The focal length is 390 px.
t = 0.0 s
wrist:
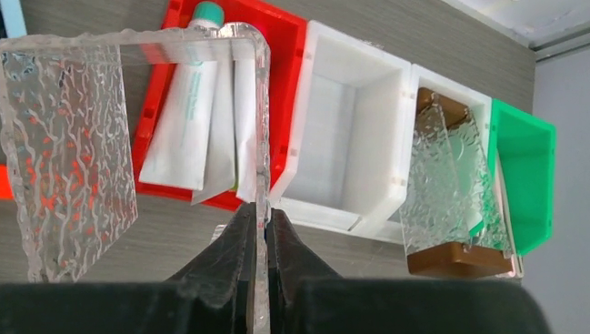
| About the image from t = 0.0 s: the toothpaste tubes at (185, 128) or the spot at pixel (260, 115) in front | The spot at pixel (260, 115) |
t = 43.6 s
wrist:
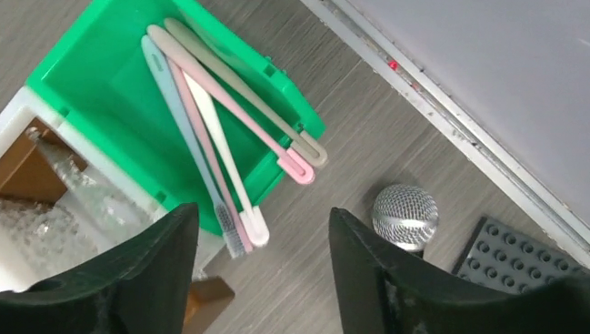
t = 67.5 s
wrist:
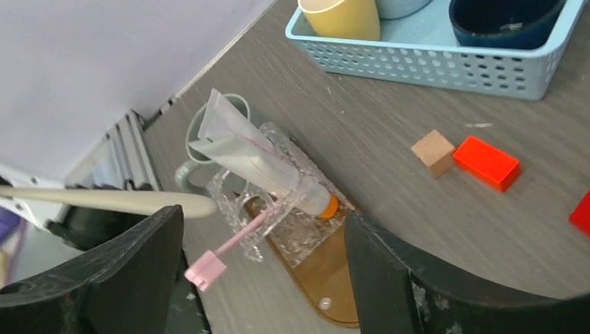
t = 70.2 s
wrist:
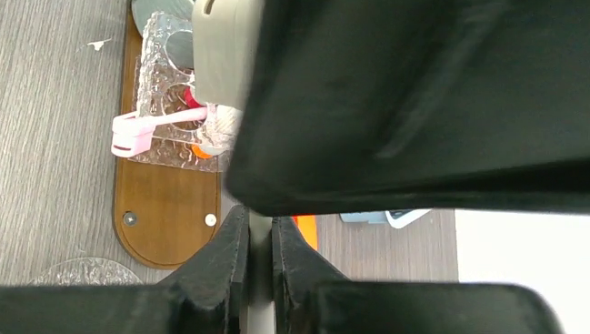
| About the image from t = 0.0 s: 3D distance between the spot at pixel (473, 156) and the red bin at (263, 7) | 27.3 centimetres |
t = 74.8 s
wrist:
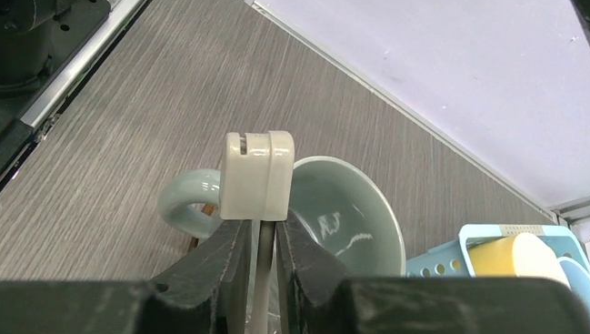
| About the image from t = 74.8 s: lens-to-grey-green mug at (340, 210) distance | 25.0 centimetres |
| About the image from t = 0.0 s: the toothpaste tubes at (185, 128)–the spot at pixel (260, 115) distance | 19.3 centimetres |
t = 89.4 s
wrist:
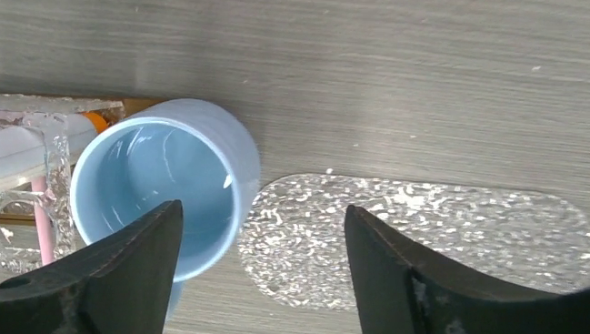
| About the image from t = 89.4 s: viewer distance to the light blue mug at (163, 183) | 28.7 centimetres |
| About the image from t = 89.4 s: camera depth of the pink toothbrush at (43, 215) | 20.8 centimetres |
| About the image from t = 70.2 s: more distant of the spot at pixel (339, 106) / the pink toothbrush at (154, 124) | The pink toothbrush at (154, 124) |
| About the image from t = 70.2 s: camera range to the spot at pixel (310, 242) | 44.8 centimetres |
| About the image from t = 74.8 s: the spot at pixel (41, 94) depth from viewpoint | 25.9 centimetres |
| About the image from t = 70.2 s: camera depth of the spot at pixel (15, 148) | 30.4 centimetres |
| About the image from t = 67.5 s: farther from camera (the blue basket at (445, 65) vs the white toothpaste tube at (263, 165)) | The blue basket |
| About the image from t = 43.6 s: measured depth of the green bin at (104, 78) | 32.1 centimetres |
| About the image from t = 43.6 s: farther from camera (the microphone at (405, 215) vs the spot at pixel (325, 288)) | The spot at pixel (325, 288) |
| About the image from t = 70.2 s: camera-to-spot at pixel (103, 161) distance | 34.6 centimetres |
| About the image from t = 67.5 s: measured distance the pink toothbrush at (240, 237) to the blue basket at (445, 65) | 26.0 centimetres |
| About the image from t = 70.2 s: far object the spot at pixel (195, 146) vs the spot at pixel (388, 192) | The spot at pixel (195, 146) |
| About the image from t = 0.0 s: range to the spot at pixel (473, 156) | 43.9 centimetres |
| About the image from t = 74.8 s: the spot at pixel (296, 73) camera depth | 42.5 centimetres |
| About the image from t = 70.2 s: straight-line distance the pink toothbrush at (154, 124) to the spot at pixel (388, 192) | 19.3 centimetres |
